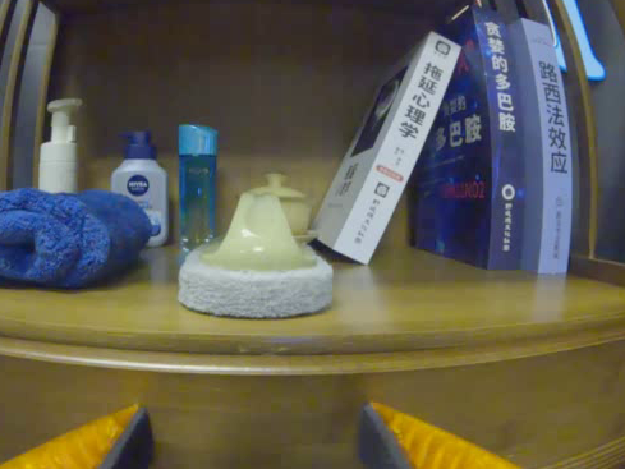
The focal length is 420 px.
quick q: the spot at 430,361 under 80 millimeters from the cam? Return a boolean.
False
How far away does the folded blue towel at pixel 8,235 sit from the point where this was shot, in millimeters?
183 millimeters.
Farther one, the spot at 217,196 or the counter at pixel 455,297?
The spot at 217,196.
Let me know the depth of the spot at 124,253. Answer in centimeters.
25.4 centimeters.
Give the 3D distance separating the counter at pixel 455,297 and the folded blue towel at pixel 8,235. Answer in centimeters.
25.4 centimeters.
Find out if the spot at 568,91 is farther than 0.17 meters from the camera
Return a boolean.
True
